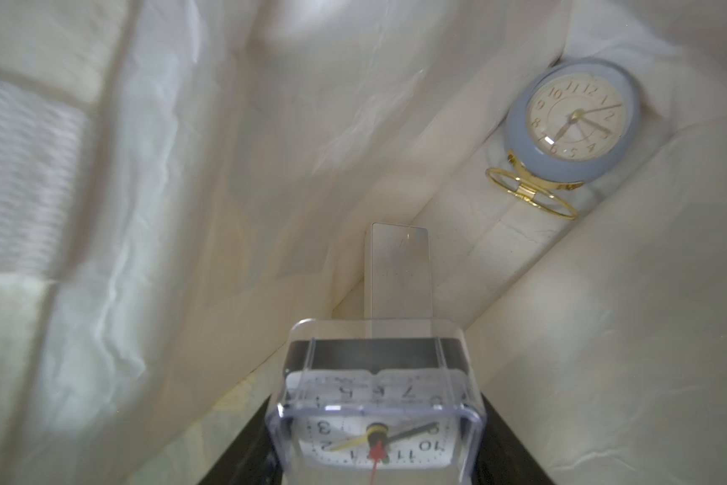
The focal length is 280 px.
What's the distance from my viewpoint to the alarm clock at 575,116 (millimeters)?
Roughly 211 millimeters
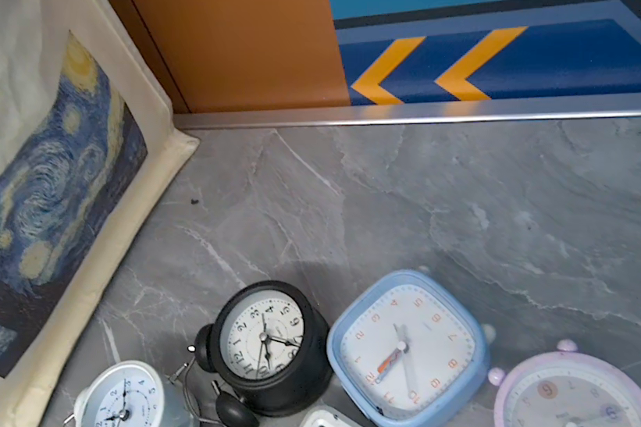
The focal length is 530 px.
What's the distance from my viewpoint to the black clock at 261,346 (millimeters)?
Roughly 386 millimeters
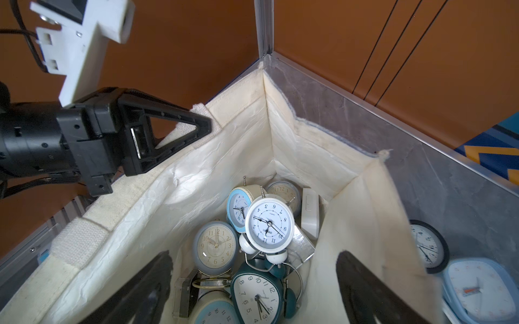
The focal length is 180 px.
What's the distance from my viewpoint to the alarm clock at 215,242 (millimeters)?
Roughly 336 millimeters
